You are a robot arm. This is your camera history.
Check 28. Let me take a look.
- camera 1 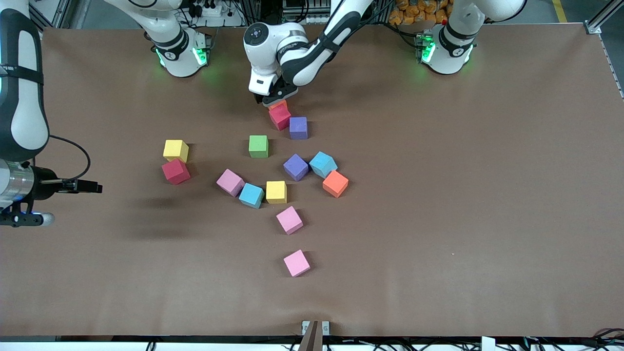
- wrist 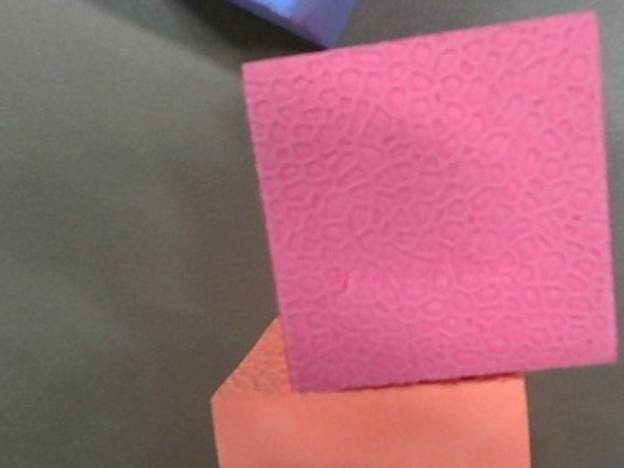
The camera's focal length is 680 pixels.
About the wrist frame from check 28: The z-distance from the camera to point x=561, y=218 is 4.3 inches.
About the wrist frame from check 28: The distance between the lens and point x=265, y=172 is 4.6 inches.
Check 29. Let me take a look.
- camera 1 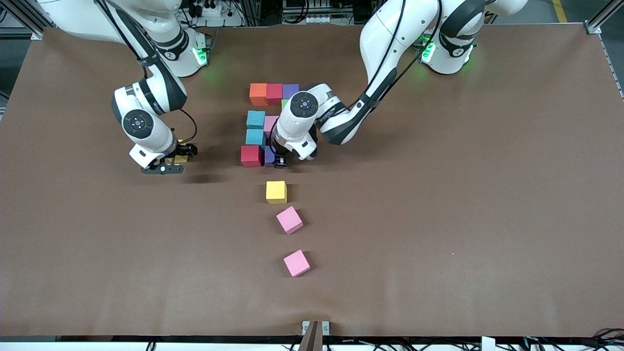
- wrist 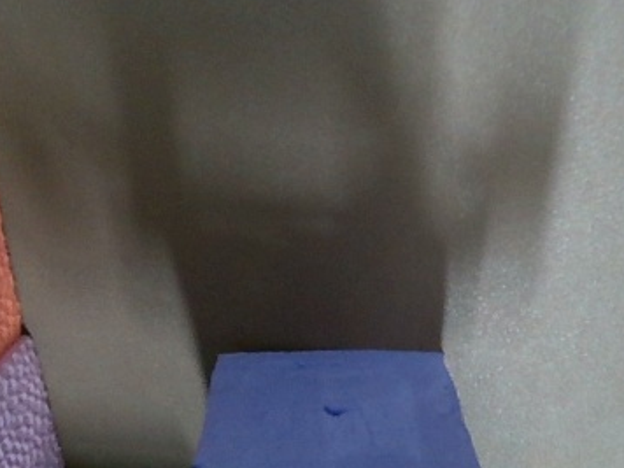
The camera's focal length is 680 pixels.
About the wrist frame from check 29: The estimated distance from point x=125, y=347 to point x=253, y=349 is 1.4 inches.
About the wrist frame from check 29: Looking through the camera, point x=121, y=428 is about 8.0 inches away.
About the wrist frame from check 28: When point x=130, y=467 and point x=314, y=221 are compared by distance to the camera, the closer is point x=314, y=221.
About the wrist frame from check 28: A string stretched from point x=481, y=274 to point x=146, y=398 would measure 4.5 inches.
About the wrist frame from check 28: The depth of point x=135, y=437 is 7.7 inches.
